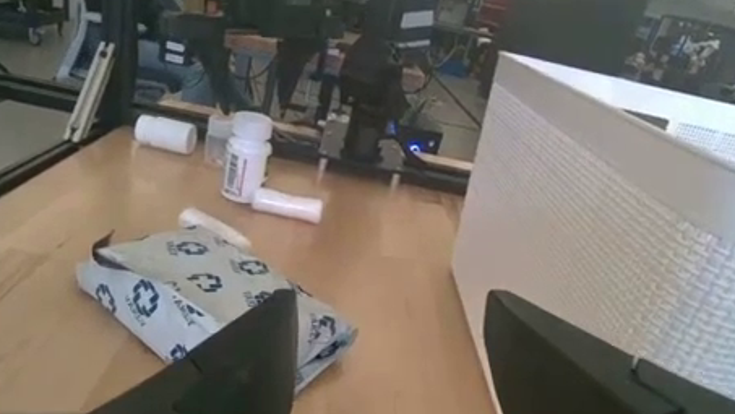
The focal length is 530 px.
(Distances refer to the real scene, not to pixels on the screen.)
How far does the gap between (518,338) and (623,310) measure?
17.5 centimetres

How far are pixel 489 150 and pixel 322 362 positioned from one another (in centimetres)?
23.9

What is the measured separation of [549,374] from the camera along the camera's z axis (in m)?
0.083

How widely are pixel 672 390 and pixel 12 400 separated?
1.075ft

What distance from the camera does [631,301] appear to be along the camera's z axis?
23.6 centimetres

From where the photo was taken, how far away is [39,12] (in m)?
3.369

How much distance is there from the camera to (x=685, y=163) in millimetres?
212

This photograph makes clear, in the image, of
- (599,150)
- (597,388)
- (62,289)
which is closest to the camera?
(597,388)

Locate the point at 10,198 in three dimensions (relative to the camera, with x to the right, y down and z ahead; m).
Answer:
(-0.339, -0.008, 0.481)

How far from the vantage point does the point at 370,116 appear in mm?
741

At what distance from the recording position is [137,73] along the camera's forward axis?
0.718 meters

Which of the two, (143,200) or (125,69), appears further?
(125,69)

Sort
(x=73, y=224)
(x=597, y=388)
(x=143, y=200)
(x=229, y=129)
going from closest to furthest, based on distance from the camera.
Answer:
(x=597, y=388) → (x=73, y=224) → (x=143, y=200) → (x=229, y=129)

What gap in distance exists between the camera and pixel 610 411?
0.225 feet

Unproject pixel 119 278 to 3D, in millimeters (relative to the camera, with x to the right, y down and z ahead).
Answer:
(-166, 48, 342)

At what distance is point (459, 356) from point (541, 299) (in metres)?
0.119

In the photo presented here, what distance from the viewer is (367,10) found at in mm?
684

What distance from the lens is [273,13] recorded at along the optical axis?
20.01 inches

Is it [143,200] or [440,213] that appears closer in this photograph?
[143,200]

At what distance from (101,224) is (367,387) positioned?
0.291 meters

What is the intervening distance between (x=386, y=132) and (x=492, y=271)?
372 millimetres

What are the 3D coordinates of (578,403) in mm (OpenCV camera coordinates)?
(30, 28, 76)
